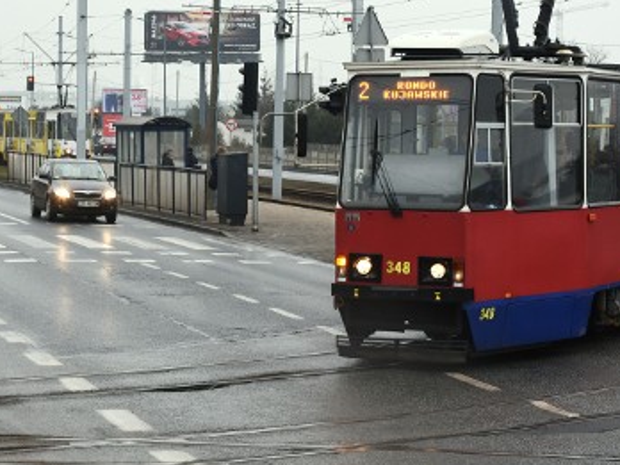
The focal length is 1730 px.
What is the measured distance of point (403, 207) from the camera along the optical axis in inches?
628

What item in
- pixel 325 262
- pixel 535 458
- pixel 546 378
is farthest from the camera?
pixel 325 262

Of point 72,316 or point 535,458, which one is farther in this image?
point 72,316

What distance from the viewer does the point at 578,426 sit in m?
13.1

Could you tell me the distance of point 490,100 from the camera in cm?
1594

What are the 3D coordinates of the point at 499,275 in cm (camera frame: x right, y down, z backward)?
(174, 39, -1592)

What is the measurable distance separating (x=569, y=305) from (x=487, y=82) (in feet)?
8.02

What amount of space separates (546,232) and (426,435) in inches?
170

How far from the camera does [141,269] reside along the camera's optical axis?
26818mm

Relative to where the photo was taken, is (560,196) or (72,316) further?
(72,316)

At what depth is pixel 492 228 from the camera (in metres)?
15.8

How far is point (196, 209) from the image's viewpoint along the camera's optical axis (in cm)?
4155

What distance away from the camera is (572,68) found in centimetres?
1681

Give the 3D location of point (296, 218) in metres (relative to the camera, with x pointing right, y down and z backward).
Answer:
(-0.32, -0.34, -41.80)

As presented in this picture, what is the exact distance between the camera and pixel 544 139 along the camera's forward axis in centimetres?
1637

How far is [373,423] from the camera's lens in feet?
43.0

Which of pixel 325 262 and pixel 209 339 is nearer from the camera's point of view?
pixel 209 339

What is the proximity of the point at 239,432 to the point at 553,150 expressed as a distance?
208 inches

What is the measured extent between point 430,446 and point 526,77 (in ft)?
17.0

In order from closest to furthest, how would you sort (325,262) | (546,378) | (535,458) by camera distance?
(535,458), (546,378), (325,262)

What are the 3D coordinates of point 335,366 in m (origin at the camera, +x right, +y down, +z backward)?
(0.24, 1.27, -16.39)

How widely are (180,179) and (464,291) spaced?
27553mm

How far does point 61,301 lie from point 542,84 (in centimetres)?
820
